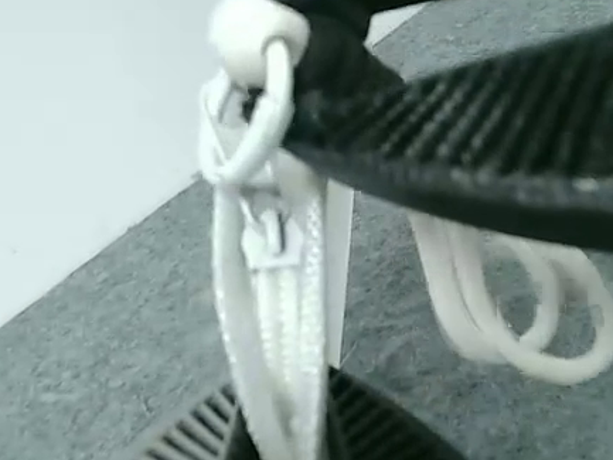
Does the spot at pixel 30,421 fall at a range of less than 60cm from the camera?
yes
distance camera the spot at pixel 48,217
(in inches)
Approximately 17.7in.
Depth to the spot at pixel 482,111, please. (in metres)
The camera is 0.072m from the spot at pixel 482,111.
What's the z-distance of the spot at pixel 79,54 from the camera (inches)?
It's roughly 17.2in from the lens.
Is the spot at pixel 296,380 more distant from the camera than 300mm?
no
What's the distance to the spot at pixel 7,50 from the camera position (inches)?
It's roughly 16.3in from the lens.
